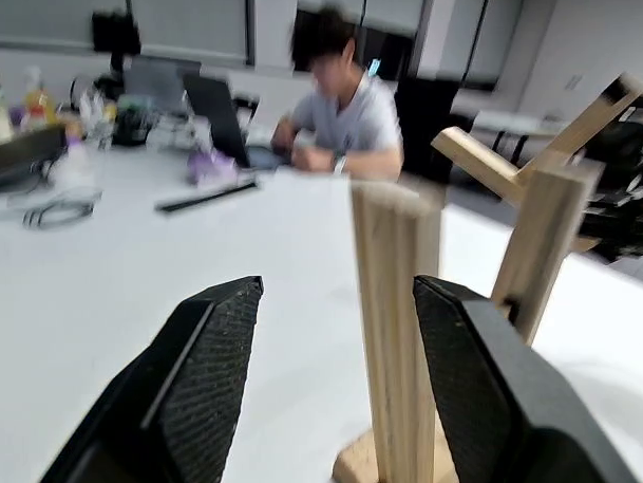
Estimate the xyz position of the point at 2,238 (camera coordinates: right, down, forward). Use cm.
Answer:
(-49.6, -0.4, 50.8)

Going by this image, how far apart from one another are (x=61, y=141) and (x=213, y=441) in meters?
0.934

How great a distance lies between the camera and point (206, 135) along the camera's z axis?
798 mm

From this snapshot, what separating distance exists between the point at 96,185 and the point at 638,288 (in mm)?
1110

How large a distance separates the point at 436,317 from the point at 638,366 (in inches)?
19.80

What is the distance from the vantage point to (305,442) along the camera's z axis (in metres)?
0.264

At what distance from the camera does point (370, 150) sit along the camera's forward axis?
109.7 cm

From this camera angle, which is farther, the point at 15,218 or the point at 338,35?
the point at 338,35

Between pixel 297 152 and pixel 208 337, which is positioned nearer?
pixel 208 337

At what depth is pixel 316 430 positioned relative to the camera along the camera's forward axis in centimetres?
27.4

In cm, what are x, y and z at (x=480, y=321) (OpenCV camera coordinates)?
(3.3, 1.6, 6.4)

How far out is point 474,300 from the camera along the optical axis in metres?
0.071

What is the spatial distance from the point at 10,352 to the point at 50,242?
9.65 inches

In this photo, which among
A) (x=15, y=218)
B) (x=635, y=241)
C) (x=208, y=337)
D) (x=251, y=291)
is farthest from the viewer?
(x=15, y=218)

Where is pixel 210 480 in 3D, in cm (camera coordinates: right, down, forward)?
(-2.3, 4.9, 6.3)

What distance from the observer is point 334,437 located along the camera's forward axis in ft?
0.886

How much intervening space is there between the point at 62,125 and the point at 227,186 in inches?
18.24

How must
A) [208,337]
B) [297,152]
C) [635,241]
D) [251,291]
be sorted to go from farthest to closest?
[297,152]
[635,241]
[251,291]
[208,337]

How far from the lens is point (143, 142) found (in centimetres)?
109.3

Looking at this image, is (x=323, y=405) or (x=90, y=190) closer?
(x=323, y=405)

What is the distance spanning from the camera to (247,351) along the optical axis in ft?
0.290

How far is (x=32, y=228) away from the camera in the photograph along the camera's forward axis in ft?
1.775
